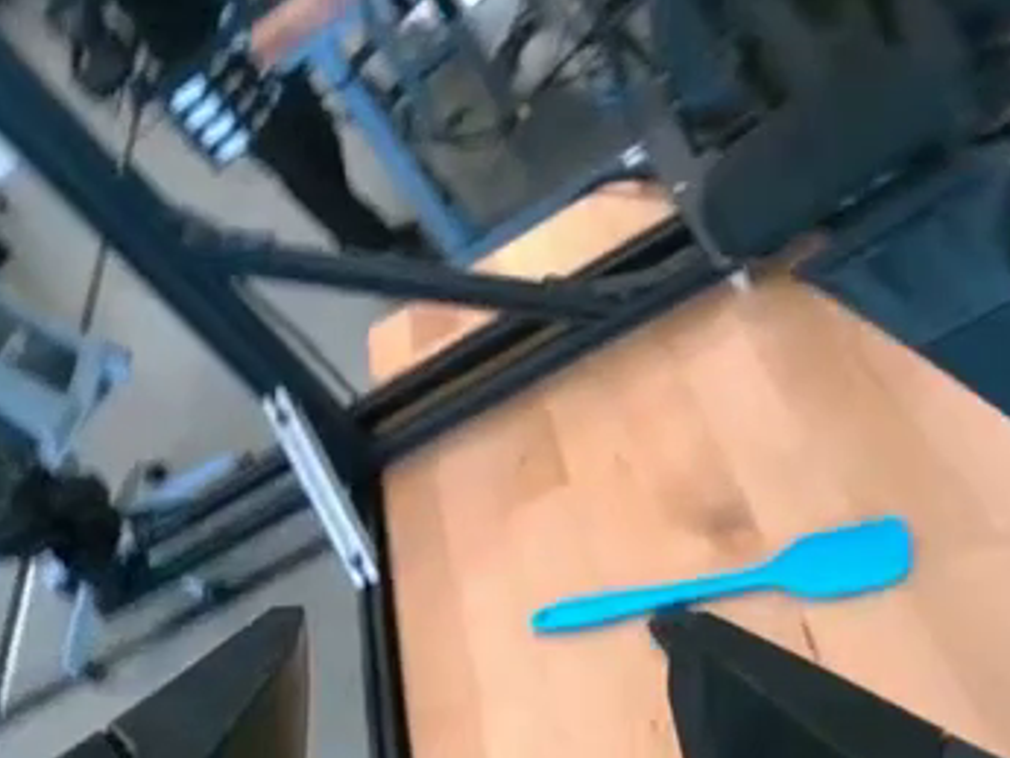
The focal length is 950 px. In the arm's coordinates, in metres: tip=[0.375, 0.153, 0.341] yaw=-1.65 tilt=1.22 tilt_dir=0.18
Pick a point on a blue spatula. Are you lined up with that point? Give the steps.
Blue spatula: at (739, 589)
Going straight down, the gripper lands: below the image
Gap right in the image ≈ -0.040 m
Gap up in the image ≈ 0.256 m
Image right, in the arm's axes = (cos(yaw), sin(yaw)) = (cos(-1.65), sin(-1.65)) = (-0.079, -0.997)
Image up, in the arm's axes = (-sin(yaw), cos(yaw)) = (0.997, -0.079)
Move = gap right · image right + gap up · image up = -0.040 · (-0.079, -0.997) + 0.256 · (0.997, -0.079) = (0.258, 0.020) m
Goal = tip + move = (0.375, 0.153) + (0.258, 0.020) = (0.633, 0.173) m
Length of the move = √(0.258² + 0.020²) = 0.259 m
Lined up (within 0.02 m)? 0.259 ≥ 0.02, so no
